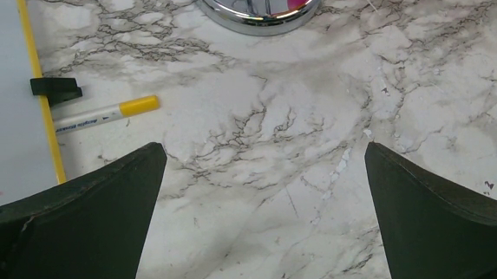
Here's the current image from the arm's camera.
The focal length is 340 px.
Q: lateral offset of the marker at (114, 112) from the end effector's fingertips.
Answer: Left 0.134 m.
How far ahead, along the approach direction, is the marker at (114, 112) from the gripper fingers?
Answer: 0.100 m.
